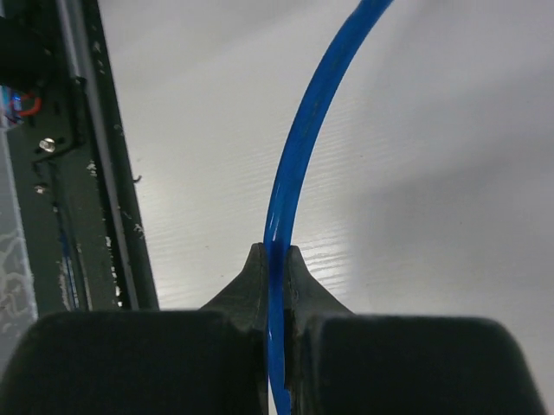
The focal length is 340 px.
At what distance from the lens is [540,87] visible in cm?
20.9

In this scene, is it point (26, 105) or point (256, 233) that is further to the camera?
point (26, 105)

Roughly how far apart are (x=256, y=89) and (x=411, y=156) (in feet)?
0.436

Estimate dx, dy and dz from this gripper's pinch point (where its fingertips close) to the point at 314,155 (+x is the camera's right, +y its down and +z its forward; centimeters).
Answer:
(2.7, -6.2, 11.1)

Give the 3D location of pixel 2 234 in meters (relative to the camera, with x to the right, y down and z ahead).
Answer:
(-0.323, 0.027, 0.390)

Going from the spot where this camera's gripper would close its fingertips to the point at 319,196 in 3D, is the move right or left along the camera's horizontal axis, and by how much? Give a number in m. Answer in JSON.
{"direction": "right", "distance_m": 0.031}

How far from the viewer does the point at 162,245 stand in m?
0.313

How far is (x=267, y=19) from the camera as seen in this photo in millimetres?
272

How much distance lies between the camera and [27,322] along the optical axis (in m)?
0.376

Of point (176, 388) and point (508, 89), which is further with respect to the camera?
point (508, 89)

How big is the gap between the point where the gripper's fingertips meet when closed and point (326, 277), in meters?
0.119

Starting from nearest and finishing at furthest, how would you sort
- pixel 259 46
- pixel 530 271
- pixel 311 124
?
1. pixel 311 124
2. pixel 530 271
3. pixel 259 46

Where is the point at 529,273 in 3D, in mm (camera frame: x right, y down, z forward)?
(158, 40, 213)

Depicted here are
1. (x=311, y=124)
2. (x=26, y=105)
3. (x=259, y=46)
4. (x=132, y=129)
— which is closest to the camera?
(x=311, y=124)

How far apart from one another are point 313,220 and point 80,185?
0.249 metres

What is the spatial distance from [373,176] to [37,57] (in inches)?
13.48

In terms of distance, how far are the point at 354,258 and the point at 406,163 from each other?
7.7 centimetres

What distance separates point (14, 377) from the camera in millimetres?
31

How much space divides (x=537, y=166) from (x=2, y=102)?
52.1 cm

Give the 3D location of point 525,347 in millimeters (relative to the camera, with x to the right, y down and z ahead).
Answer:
(157, 87, 214)

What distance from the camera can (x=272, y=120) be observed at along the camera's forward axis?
272 mm

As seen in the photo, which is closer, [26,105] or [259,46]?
[259,46]

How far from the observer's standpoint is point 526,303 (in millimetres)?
214

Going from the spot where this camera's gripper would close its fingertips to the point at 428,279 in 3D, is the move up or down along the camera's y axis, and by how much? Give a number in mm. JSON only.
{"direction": "down", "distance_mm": 29}

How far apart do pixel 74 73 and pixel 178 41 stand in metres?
0.128

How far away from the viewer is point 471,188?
0.224 m

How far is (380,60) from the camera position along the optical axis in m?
0.242
